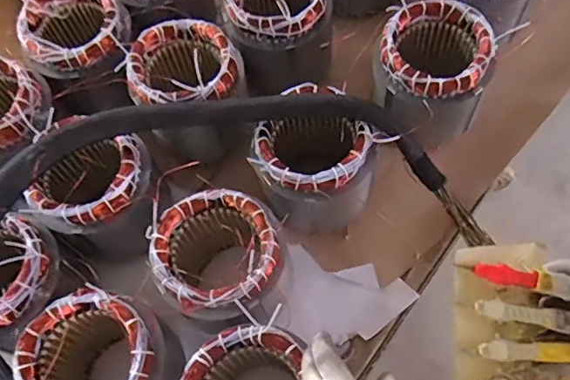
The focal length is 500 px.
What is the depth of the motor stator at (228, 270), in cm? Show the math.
Edges: (216, 189), (216, 333)
Actual size ≈ 17.7 cm
Size in the image = 333 - 189 = 144 px
Distance from the camera = focal length · actual size / size in the image = 500 · 17.7 / 144 = 61.5 cm
